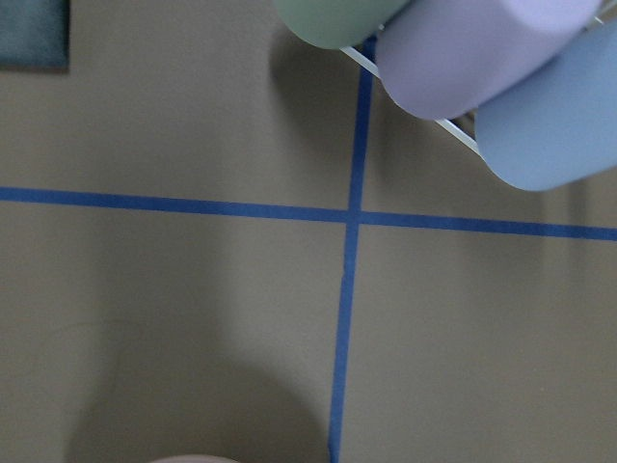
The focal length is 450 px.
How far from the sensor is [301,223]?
0.336m

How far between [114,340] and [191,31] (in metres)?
0.235

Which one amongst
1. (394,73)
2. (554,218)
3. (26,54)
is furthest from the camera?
(554,218)

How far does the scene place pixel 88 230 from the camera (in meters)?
0.328

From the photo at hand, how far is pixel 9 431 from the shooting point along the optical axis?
1.090ft

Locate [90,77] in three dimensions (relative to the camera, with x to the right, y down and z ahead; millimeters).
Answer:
(-159, -110, 322)

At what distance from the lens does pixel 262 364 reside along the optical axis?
1.117 ft

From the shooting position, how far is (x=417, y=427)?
350mm

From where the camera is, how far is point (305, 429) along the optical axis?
345 mm

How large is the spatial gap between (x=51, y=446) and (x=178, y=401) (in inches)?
3.97

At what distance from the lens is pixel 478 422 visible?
353 mm

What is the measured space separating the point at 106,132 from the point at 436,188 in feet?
0.814

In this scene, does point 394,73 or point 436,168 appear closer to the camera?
point 394,73

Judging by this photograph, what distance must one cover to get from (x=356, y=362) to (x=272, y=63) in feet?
0.769

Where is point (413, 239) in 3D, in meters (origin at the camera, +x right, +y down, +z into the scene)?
(0.079, 0.007, 0.342)

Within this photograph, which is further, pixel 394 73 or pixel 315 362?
pixel 315 362

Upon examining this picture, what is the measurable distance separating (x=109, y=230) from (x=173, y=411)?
0.145 m

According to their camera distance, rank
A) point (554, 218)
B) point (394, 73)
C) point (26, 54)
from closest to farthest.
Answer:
point (394, 73), point (26, 54), point (554, 218)

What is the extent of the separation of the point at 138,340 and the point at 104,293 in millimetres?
43

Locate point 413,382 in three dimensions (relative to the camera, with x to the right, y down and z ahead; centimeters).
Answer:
(8.1, 11.9, 34.8)

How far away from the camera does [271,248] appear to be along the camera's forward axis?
13.24 inches

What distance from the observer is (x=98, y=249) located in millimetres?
329
